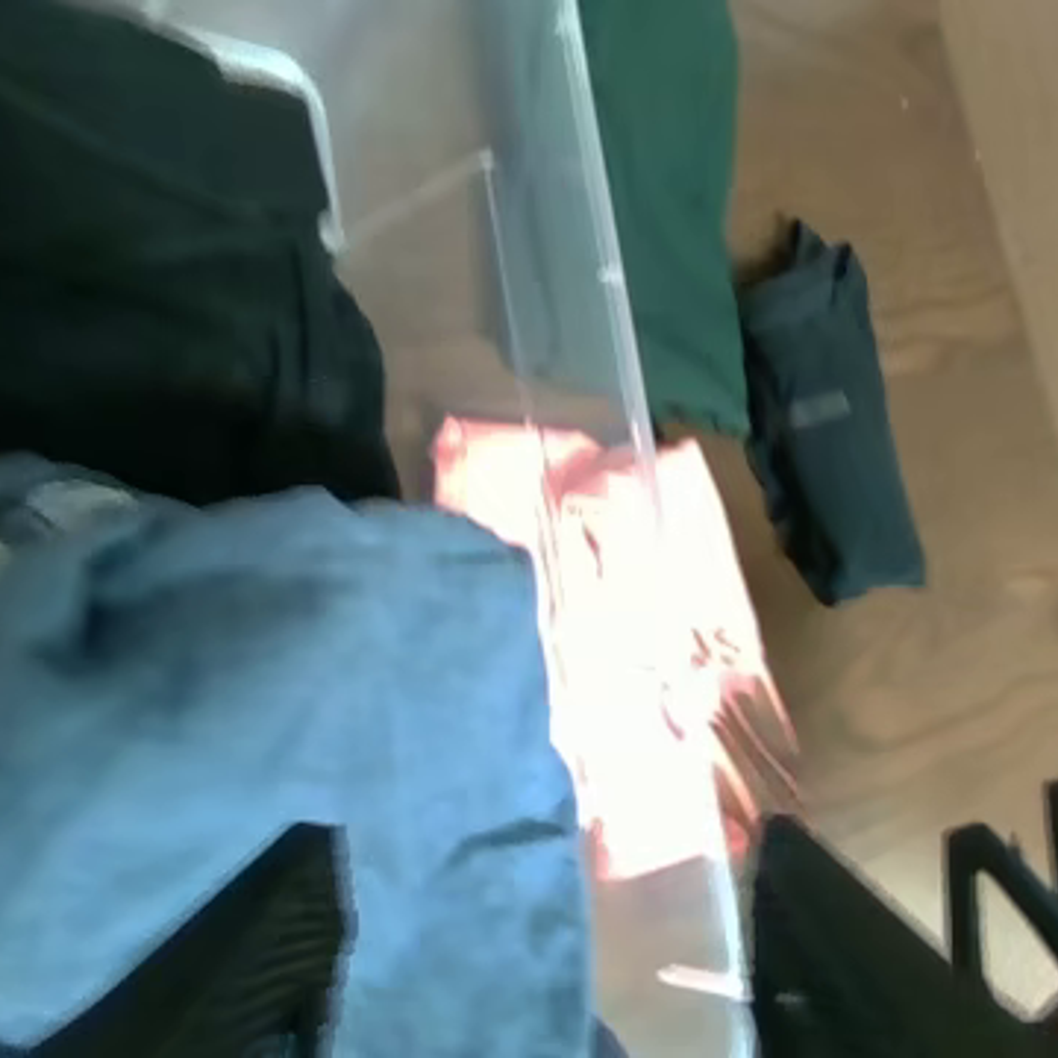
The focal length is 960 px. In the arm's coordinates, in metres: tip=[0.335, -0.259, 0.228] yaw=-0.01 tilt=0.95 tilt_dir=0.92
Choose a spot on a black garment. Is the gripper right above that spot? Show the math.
Black garment: pixel (824, 456)
Going straight down, the gripper lands at: (145, 823)
Offset right in the image: about 0.359 m
Offset up in the image: about 0.172 m
Image right, in the arm's axes = (cos(yaw), sin(yaw)) = (cos(-0.01), sin(-0.01)) = (1.000, -0.010)
Image up, in the arm's axes = (-sin(yaw), cos(yaw)) = (0.010, 1.000)
Move = offset right * image right + offset up * image up = 0.359 * (1.000, -0.010) + 0.172 * (0.010, 1.000) = (0.361, 0.168) m
New position = tip + move = (0.335, -0.259) + (0.361, 0.168) = (0.696, -0.091) m
Length of the move = sqrt(0.361^2 + 0.168^2) = 0.398 m
Lined up (within 0.02 m)? 0.398 >= 0.02, so no
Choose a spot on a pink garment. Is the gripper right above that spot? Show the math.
Pink garment: pixel (662, 680)
Going straight down, the gripper lands at: (145, 823)
Offset right in the image: about 0.233 m
Offset up in the image: about 0.047 m
Image right, in the arm's axes = (cos(yaw), sin(yaw)) = (cos(-0.01), sin(-0.01)) = (1.000, -0.010)
Image up, in the arm's axes = (-sin(yaw), cos(yaw)) = (0.010, 1.000)
Move = offset right * image right + offset up * image up = 0.233 * (1.000, -0.010) + 0.047 * (0.010, 1.000) = (0.233, 0.045) m
New position = tip + move = (0.335, -0.259) + (0.233, 0.045) = (0.568, -0.214) m
Length of the move = sqrt(0.233^2 + 0.045^2) = 0.237 m
Lined up (within 0.02 m)? 0.237 >= 0.02, so no
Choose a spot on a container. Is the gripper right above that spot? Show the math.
Container: pixel (498, 60)
Going straight down, the gripper lands at: (145, 823)
Offset right in the image: about 0.091 m
Offset up in the image: about 0.226 m
Image right, in the arm's axes = (cos(yaw), sin(yaw)) = (cos(-0.01), sin(-0.01)) = (1.000, -0.010)
Image up, in the arm's axes = (-sin(yaw), cos(yaw)) = (0.010, 1.000)
Move = offset right * image right + offset up * image up = 0.091 * (1.000, -0.010) + 0.226 * (0.010, 1.000) = (0.093, 0.225) m
New position = tip + move = (0.335, -0.259) + (0.093, 0.225) = (0.428, -0.034) m
Length of the move = sqrt(0.093^2 + 0.225^2) = 0.243 m
Lined up (within 0.02 m)? 0.243 >= 0.02, so no
